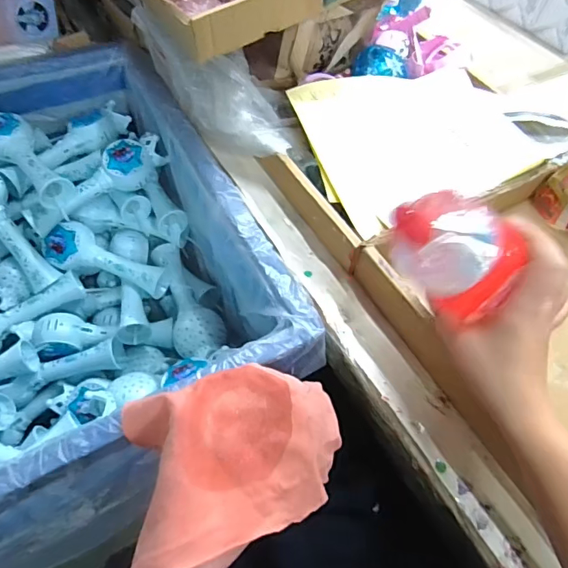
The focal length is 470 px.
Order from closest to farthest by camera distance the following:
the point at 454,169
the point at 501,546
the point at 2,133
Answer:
1. the point at 501,546
2. the point at 454,169
3. the point at 2,133

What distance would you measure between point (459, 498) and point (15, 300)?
24.98 inches

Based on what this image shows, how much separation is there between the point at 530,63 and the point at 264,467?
0.845m

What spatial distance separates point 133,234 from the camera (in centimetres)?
75.8

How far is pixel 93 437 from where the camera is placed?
0.414m

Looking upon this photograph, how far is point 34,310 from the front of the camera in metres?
0.684

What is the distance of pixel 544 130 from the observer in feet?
2.153

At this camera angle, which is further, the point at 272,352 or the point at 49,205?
the point at 49,205

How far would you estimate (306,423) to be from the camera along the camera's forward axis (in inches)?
16.07

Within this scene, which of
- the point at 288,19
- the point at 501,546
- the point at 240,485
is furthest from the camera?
the point at 288,19

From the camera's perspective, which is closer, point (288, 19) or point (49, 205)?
point (288, 19)

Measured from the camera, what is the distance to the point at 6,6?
0.734 metres

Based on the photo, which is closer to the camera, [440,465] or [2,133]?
[440,465]

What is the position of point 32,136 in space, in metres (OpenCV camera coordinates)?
(-0.400, -0.234, 0.708)

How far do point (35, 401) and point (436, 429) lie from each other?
569 mm

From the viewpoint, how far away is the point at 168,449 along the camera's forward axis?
363mm

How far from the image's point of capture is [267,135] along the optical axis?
0.582 m

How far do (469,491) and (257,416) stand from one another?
20.8 cm

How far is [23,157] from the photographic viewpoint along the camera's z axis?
64.6 centimetres

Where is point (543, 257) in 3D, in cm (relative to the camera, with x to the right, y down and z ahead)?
(18.1, -2.0, 33.7)

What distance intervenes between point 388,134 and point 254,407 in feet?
1.357

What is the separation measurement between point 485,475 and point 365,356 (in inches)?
5.97

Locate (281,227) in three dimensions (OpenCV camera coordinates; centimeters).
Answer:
(-0.6, -7.2, 58.5)
